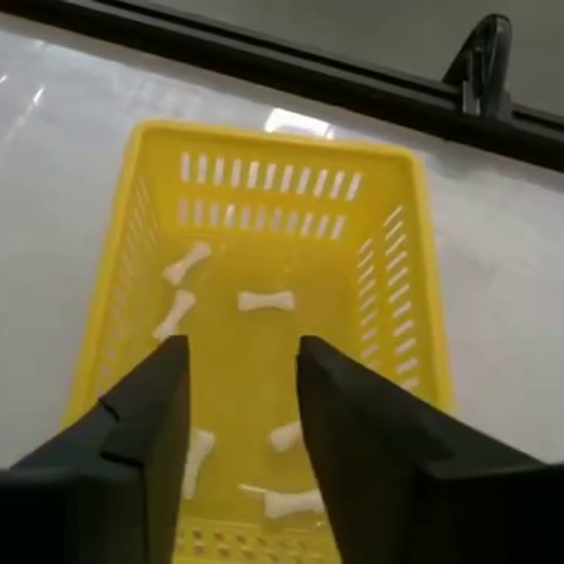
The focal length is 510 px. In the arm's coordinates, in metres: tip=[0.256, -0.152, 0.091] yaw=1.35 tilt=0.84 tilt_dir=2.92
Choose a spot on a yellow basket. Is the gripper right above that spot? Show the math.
Yellow basket: at (395, 298)
Spot straight below the gripper: (234, 444)
Error right in the image ≈ 0.060 m
Error up in the image ≈ 0.047 m
Image right, in the arm's axes = (cos(yaw), sin(yaw)) = (cos(1.35), sin(1.35)) = (0.219, 0.976)
Image up, in the arm's axes = (-sin(yaw), cos(yaw)) = (-0.976, 0.219)
Move = error right × image right + error up × image up = 0.060 × (0.219, 0.976) + 0.047 × (-0.976, 0.219) = (-0.033, 0.069) m
New position = tip + move = (0.256, -0.152) + (-0.033, 0.069) = (0.223, -0.083) m
Length of the move = √((-0.033)² + 0.069²) = 0.076 m
Lined up (within 0.02 m)? 0.076 ≥ 0.02, so no
